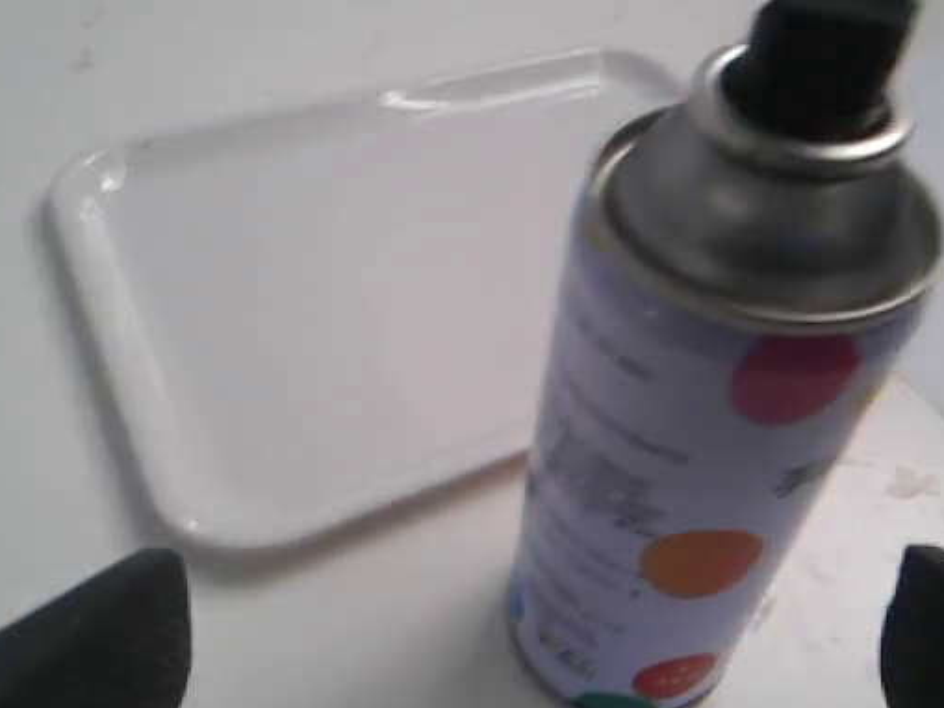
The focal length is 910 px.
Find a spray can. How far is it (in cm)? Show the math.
Position in the image: (724, 369)
Edge pixels: (555, 322), (884, 380)
Size in the image = sqrt((884 - 555)**2 + (380 - 322)**2) = 334 px
Actual size ~ 5.4 cm
Distance = focal length * actual size / size in the image = 910 * 5.4 / 334 = 14.7 cm
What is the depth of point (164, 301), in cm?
30.0
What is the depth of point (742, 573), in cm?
17.6
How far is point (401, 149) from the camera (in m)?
0.369
